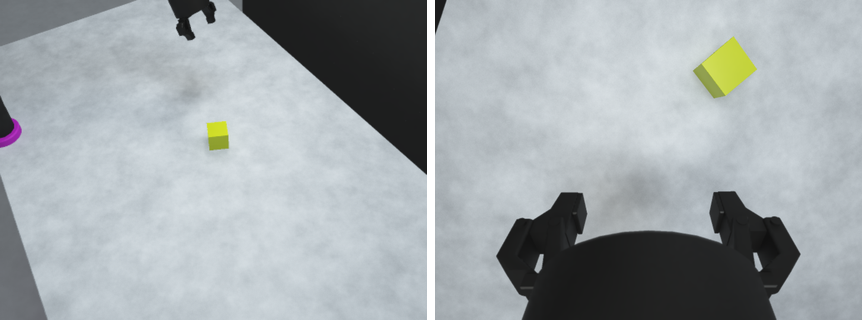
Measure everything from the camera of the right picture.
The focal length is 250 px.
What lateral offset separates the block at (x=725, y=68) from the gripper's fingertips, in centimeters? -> Right by 9.0 cm.
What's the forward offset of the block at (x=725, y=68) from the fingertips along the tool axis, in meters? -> 0.202 m.
